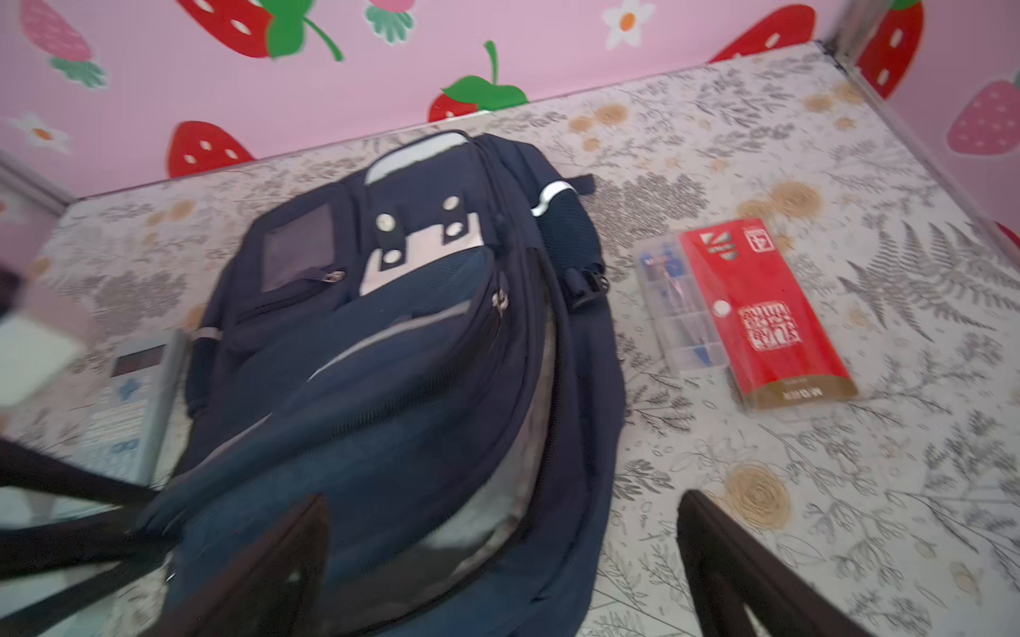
Operator: If a spotlight crossed the photo starting at the right edge, would it light the calculator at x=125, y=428 after or before lighting the centre? Return JSON.
Robot: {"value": "after"}
Operator: A vertical partition drawn in the image halfway between the calculator and the red packet at x=788, y=366 splits the picture in two. Which part holds the calculator: left or right? Return JSON.
Robot: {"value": "left"}
Operator: Is the strip of image to the left of the red packet at x=788, y=366 narrower than the strip to its right? Return JSON.
Robot: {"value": "no"}
